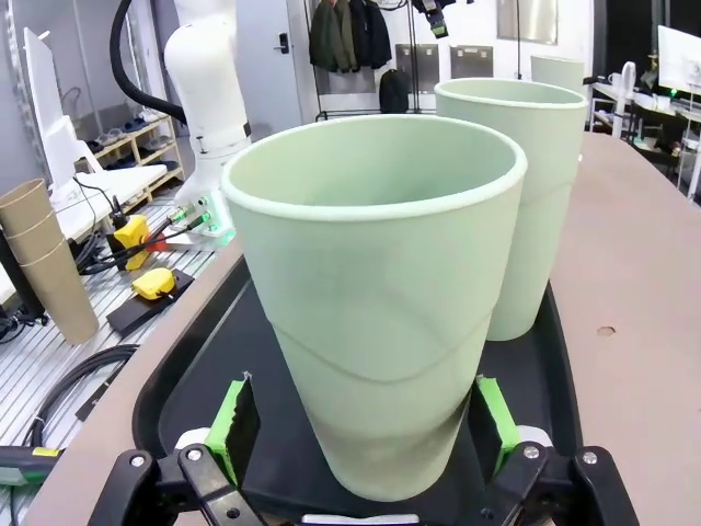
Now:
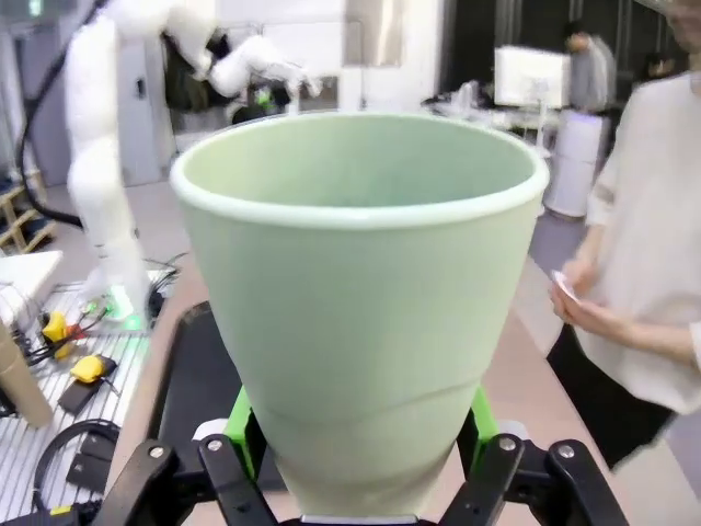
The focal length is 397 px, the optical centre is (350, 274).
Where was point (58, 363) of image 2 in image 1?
[128, 275]
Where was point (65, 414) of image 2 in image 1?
[110, 334]
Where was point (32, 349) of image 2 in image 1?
[101, 255]
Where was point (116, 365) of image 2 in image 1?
[190, 284]
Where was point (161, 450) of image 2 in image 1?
on the gripper
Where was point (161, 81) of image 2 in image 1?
[305, 37]
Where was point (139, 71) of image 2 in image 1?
[282, 25]
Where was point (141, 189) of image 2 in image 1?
hidden
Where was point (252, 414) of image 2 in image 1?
on the gripper
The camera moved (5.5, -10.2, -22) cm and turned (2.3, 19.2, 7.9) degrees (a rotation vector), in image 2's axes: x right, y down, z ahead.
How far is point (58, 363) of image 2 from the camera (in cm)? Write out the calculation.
In image 1: (128, 275)
Lens distortion: too large to triangulate
Depth ≈ 69.9 cm
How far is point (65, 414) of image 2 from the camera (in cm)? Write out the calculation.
In image 1: (110, 334)
Lens distortion: too large to triangulate
Depth ≈ 59.0 cm
